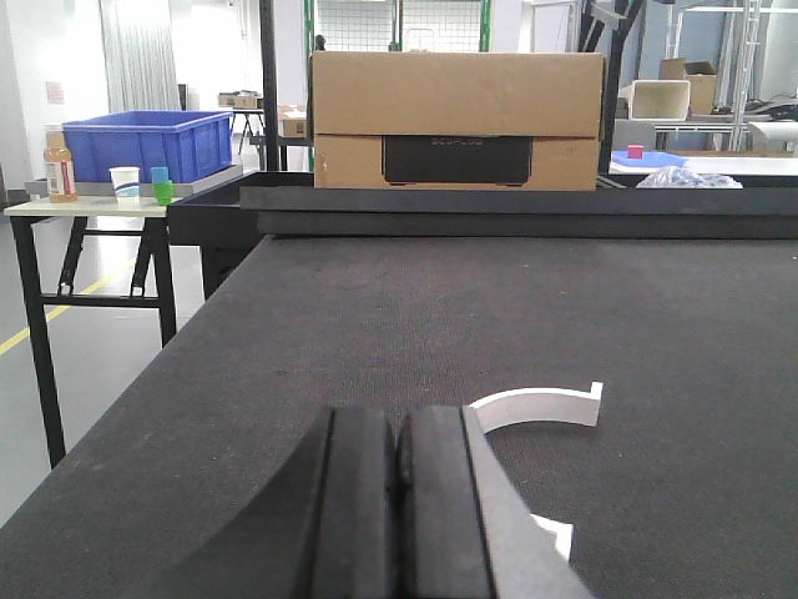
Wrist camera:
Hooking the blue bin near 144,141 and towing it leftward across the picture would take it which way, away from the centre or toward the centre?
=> Away from the centre
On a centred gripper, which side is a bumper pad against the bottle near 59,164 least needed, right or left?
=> Right
